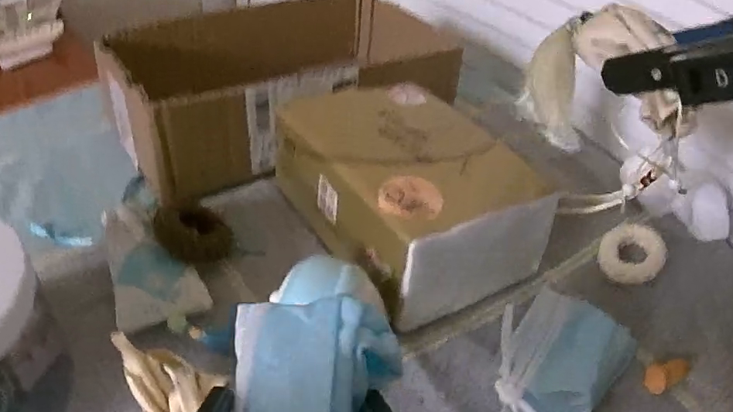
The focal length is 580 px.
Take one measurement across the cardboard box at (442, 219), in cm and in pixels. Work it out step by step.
Actual size ≈ 14.0 cm
Edges: (336, 93), (501, 290)
Size in the image = √((501 − 336)² + (290 − 93)²) = 257 px
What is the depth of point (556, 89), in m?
0.282
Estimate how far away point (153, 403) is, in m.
0.217
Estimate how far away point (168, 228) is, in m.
0.281
